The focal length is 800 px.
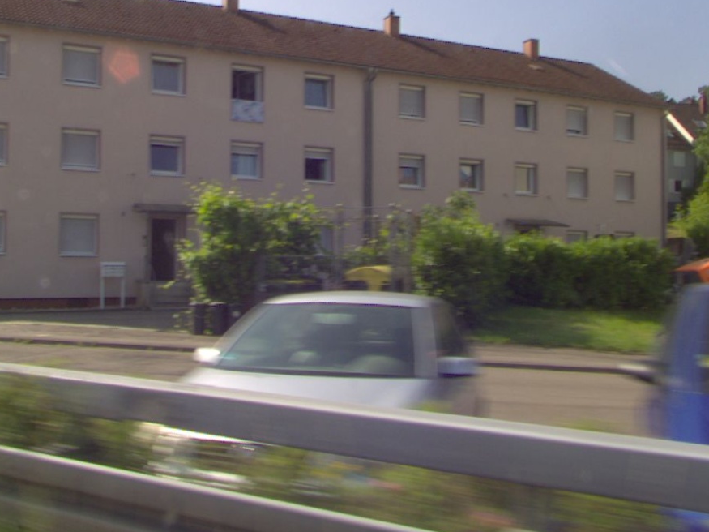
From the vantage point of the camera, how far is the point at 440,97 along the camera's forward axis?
3172cm

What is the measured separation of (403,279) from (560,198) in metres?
18.7

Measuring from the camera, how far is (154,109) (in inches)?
1020

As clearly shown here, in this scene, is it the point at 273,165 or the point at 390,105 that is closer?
the point at 273,165

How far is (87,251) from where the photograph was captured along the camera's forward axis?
25.1 meters

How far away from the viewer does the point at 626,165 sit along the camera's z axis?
36.8 metres

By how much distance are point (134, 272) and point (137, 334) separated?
29.4 ft

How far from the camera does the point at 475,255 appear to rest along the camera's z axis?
56.5ft

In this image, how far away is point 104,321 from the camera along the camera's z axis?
19975 mm

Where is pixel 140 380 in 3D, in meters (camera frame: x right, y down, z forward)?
(-3.22, 1.66, 11.79)

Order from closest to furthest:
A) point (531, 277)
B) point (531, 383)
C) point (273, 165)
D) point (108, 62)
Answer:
1. point (531, 383)
2. point (531, 277)
3. point (108, 62)
4. point (273, 165)

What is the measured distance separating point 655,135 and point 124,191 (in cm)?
2486

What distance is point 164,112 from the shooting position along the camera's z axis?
26086mm

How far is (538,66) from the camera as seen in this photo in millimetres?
38530

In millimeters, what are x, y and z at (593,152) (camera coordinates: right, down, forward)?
(10409, -4837, 35755)

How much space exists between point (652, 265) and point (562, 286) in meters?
3.82

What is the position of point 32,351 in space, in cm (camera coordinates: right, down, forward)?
(-614, 157, 1478)

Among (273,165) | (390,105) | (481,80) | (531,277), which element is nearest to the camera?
(531,277)

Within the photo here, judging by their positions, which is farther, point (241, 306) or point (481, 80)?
point (481, 80)

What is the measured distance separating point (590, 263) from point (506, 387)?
12702mm

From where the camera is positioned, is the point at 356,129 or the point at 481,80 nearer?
the point at 356,129

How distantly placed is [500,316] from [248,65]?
13.0m

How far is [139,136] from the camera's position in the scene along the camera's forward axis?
25.7m
